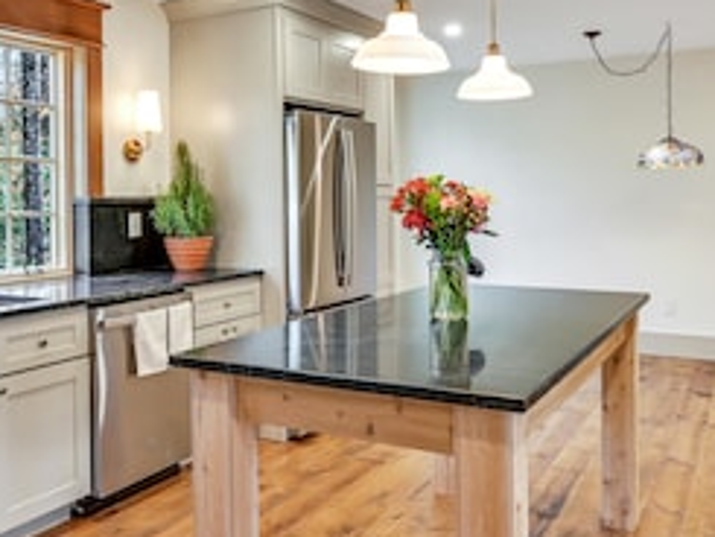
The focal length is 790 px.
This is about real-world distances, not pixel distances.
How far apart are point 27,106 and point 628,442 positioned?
317 cm

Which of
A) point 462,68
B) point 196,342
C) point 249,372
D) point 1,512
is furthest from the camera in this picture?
point 462,68

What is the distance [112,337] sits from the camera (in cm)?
337

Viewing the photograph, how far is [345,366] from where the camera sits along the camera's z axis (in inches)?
80.4

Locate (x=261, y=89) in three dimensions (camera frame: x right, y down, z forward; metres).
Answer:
(-0.53, -0.98, 4.20)

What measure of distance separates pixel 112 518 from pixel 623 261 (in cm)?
473

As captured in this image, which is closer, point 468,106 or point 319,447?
point 319,447

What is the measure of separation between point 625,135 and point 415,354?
16.3 feet

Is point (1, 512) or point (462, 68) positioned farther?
point (462, 68)

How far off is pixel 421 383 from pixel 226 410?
552 mm

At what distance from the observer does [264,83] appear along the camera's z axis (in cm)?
419

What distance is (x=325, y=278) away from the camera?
4527 millimetres

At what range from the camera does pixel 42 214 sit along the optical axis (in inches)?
157

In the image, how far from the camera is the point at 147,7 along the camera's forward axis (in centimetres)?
434

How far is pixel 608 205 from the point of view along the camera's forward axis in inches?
263

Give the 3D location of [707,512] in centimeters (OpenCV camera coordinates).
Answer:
(145, 99, 348)

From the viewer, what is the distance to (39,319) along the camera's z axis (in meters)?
3.07

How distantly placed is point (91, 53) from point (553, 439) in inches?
126

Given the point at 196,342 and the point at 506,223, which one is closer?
the point at 196,342

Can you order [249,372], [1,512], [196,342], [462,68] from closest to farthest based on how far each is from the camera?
[249,372]
[1,512]
[196,342]
[462,68]

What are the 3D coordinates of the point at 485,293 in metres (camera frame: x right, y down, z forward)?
(0.55, 0.09, 3.52)

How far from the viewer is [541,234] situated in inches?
273

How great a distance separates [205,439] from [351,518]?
4.64 feet
